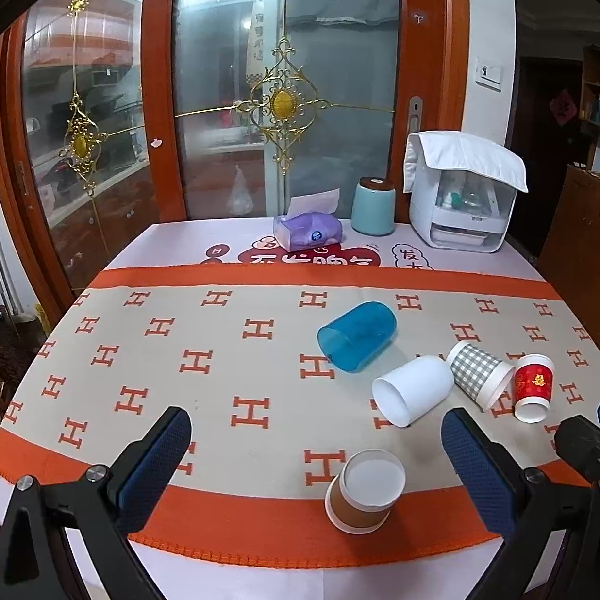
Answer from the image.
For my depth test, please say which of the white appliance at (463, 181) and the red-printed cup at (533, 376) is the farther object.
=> white appliance
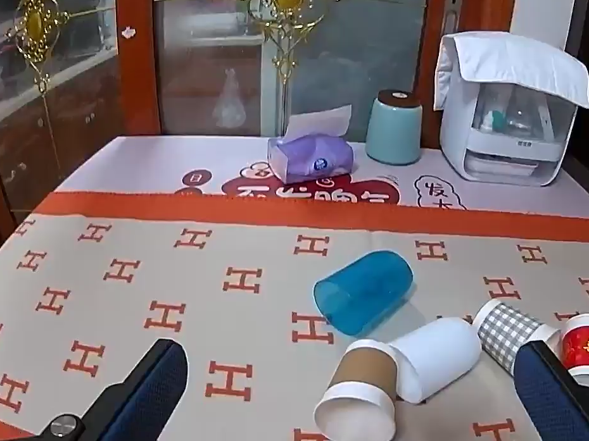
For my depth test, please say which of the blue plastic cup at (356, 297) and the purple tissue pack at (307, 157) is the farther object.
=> purple tissue pack
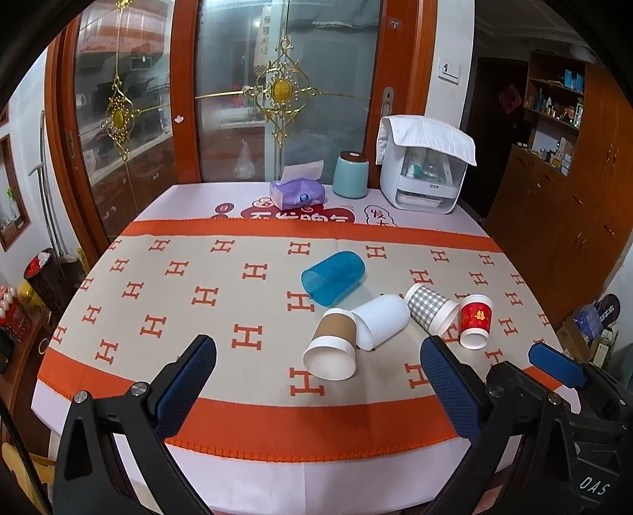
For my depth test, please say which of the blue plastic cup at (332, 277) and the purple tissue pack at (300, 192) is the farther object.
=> purple tissue pack
